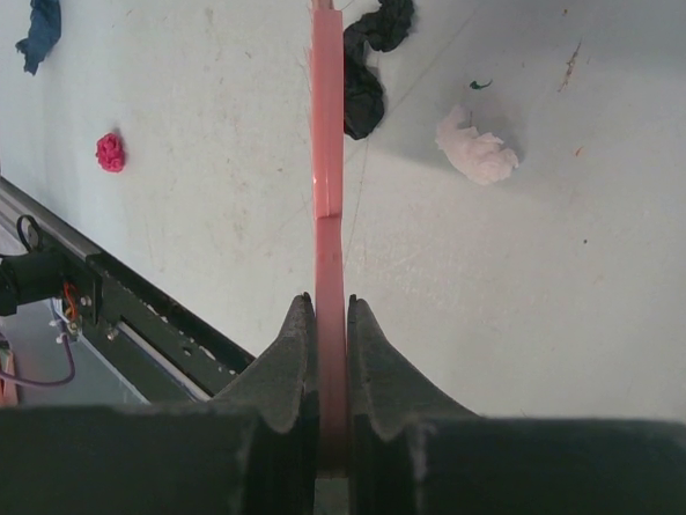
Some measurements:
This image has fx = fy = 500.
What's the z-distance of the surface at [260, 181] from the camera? 0.387 m.
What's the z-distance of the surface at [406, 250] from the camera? 0.314 m.
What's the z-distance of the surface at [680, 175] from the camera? 0.216 m.
